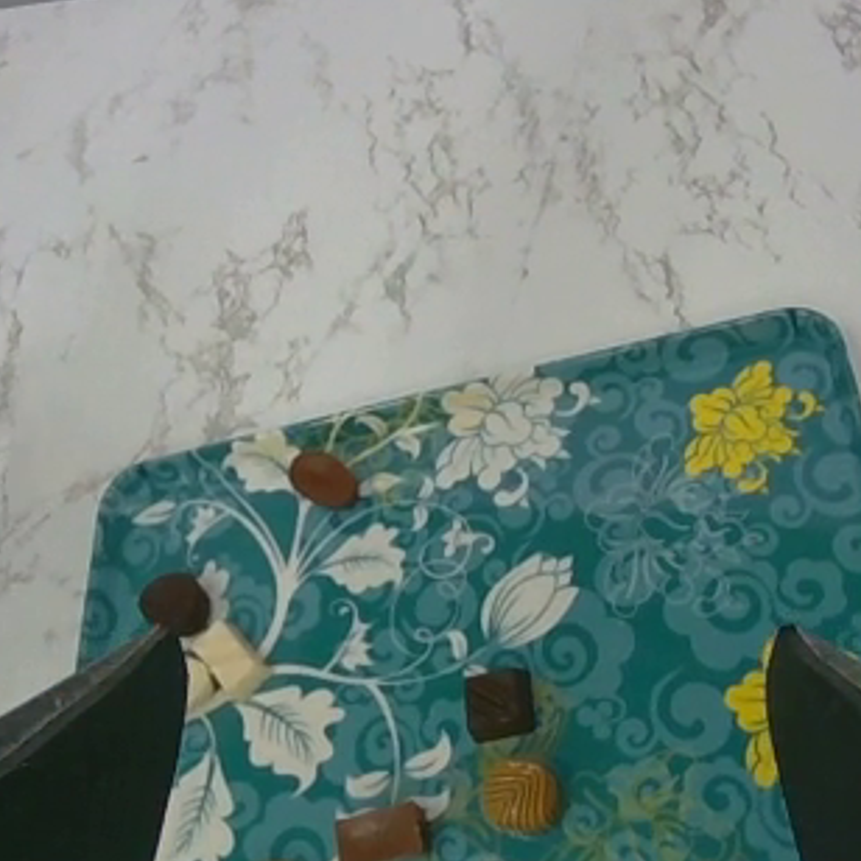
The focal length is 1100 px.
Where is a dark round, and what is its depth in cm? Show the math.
Pixel: (174, 602)
Endpoints: (141, 605), (211, 605)
Span in the image = 211 - 141 = 70 px
Real span ≈ 3.4 cm
Distance = focal length * real span / span in the image = 1100 * 3.4 / 70 = 53.4 cm
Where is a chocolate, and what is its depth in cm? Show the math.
Pixel: (373, 840)
Endpoints: (337, 848), (427, 825)
Span in the image = sqrt((427 - 337)^2 + (848 - 825)^2) = 93 px
Real span ≈ 3.8 cm
Distance = focal length * real span / span in the image = 1100 * 3.8 / 93 = 44.9 cm
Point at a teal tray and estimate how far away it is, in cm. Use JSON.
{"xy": [610, 521], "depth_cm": 47.9}
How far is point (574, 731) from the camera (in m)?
0.44
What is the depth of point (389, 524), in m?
0.52
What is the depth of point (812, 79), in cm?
56.1
